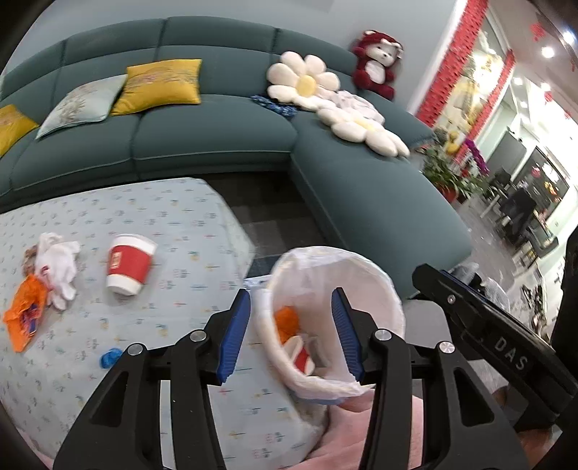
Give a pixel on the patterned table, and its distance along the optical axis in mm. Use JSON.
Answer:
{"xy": [173, 224], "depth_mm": 369}

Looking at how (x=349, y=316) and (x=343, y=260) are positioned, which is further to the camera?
(x=343, y=260)

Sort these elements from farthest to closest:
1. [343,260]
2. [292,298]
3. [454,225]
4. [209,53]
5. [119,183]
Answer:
[209,53], [454,225], [119,183], [292,298], [343,260]

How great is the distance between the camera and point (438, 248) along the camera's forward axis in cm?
66.4

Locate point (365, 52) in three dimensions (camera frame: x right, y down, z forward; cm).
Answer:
(59.7, -143.7, 123.8)

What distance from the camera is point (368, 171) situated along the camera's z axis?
2.569 feet

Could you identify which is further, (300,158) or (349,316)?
(300,158)

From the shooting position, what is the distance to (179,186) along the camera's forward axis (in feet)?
1.437

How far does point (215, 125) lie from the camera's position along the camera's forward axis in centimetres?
76.6

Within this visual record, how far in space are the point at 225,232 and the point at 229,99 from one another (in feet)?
2.902

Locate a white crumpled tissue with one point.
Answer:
[60,264]

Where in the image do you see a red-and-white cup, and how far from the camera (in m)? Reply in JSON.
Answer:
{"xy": [302, 356], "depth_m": 0.411}

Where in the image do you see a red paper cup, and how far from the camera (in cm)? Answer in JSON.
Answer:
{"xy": [128, 264], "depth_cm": 25.8}

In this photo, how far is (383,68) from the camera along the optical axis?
1.327 metres

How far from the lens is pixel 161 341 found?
24.0 centimetres

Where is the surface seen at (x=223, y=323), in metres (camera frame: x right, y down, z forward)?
(-0.029, 0.039, 0.090)

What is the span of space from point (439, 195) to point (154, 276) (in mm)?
1176

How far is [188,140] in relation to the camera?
720 millimetres

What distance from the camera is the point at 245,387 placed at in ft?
0.770

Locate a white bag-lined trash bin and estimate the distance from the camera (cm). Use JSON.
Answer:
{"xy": [376, 286], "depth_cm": 39.9}

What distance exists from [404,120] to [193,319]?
1.610 m

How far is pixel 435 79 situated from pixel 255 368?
2.028 m

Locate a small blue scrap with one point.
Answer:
(110, 356)
